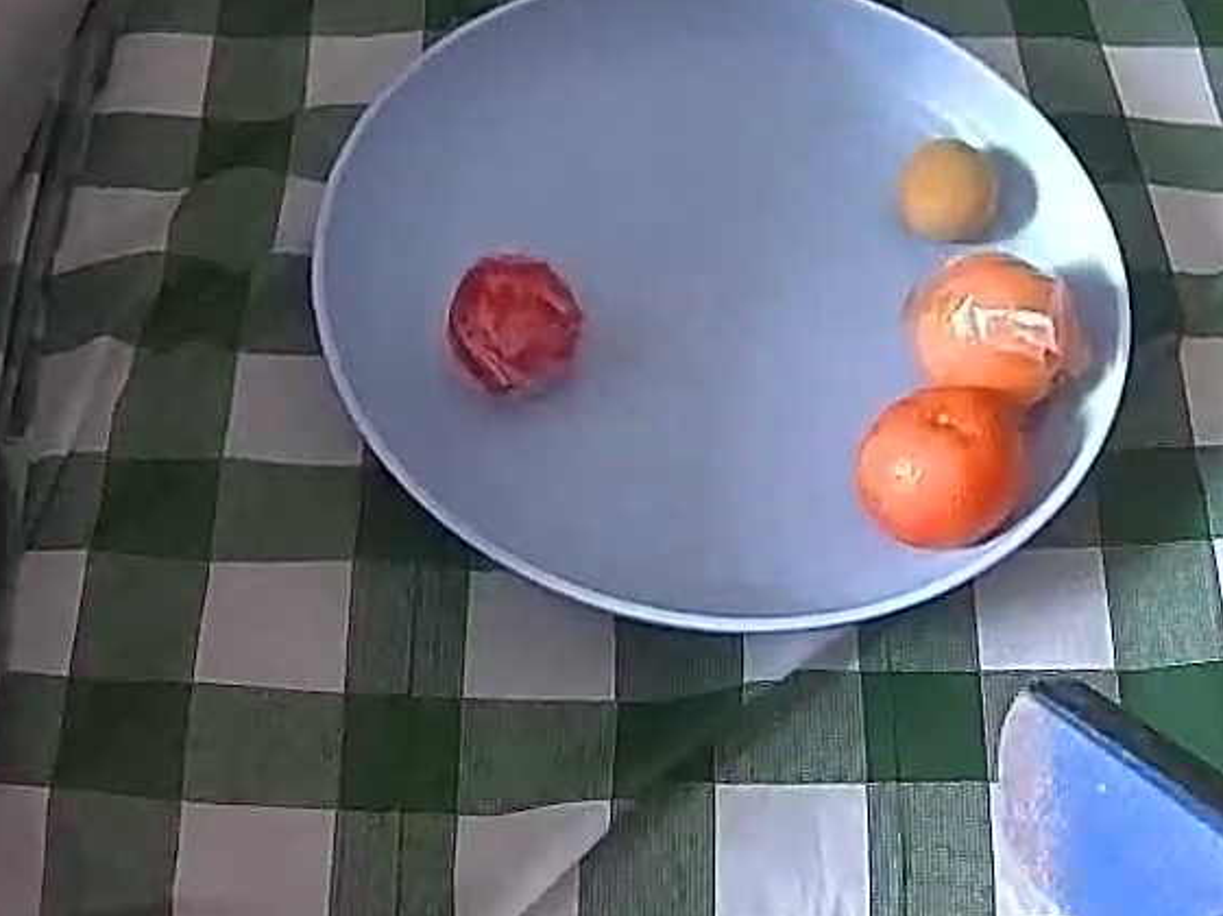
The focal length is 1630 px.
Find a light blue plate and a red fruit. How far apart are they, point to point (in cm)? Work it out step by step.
Light blue plate: pixel (694, 138), depth ~ 42.8 cm
Red fruit: pixel (511, 326), depth ~ 36.9 cm
Difference in the image plane ~ 6.9 cm
Depth difference = 42.8 - 36.9 = 5.9 cm
Straight-line distance = sqrt(difference in the image plane**2 + depth difference**2) = sqrt(6.9**2 + 5.9**2) = 9.1 cm
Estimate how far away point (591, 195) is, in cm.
41.8
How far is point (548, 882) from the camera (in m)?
0.319
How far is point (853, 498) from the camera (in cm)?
36.1
